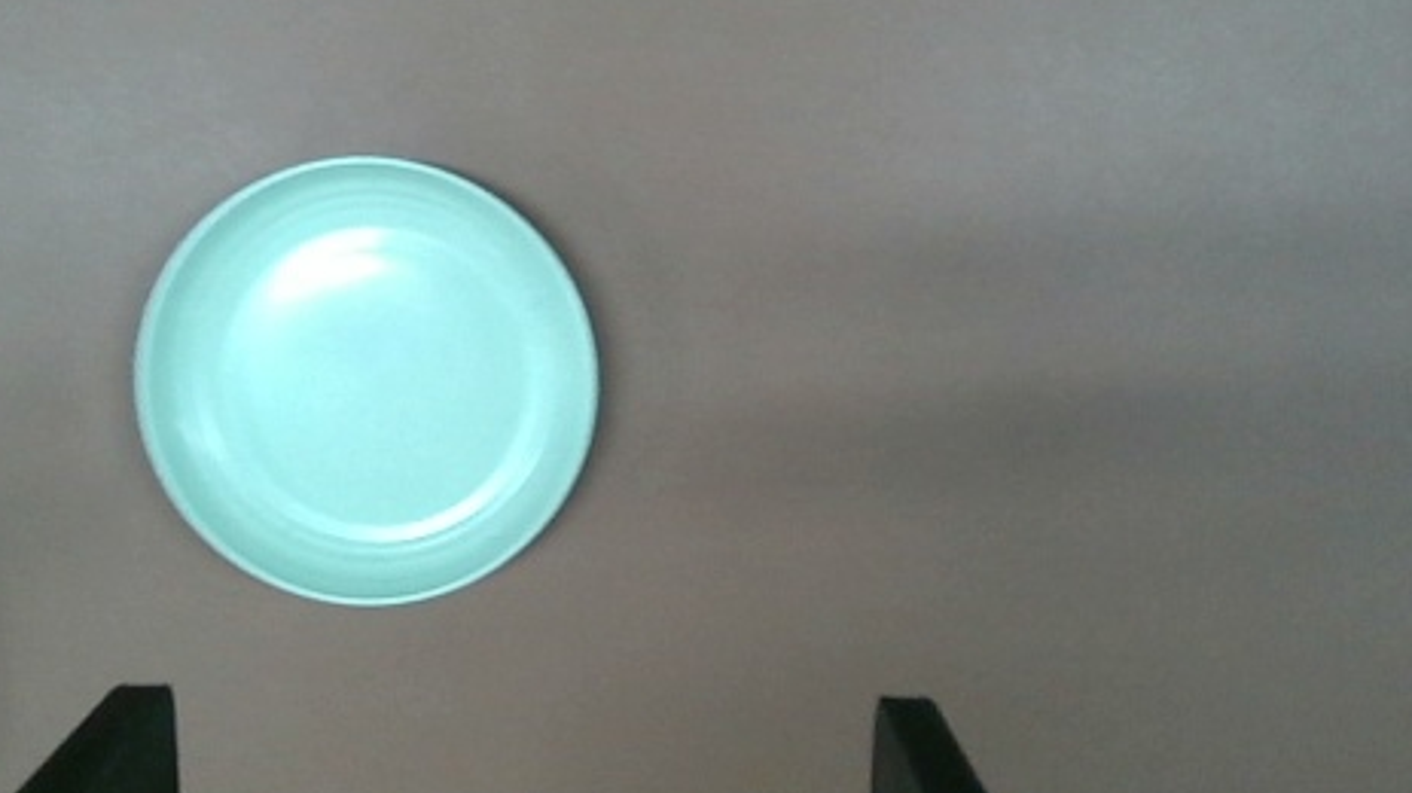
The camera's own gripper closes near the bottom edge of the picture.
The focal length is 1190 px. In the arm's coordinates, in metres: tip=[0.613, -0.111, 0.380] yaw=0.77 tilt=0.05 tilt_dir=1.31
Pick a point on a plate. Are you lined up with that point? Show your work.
Plate: pixel (364, 340)
Where the gripper would land: (542, 404)
Offset right in the image ≈ -0.080 m
Offset up in the image ≈ 0.030 m
Image right, in the arm's axes = (cos(yaw), sin(yaw)) = (cos(0.77), sin(0.77)) = (0.718, 0.696)
Image up, in the arm's axes = (-sin(yaw), cos(yaw)) = (-0.696, 0.718)
Move = offset right × image right + offset up × image up = -0.080 × (0.718, 0.696) + 0.030 × (-0.696, 0.718) = (-0.078, -0.034) m
Target = tip + move = (0.613, -0.111) + (-0.078, -0.034) = (0.535, -0.145) m
Length of the move = √((-0.078)² + (-0.034)²) = 0.085 m
Lined up (within 0.02 m)? 0.085 ≥ 0.02, so no
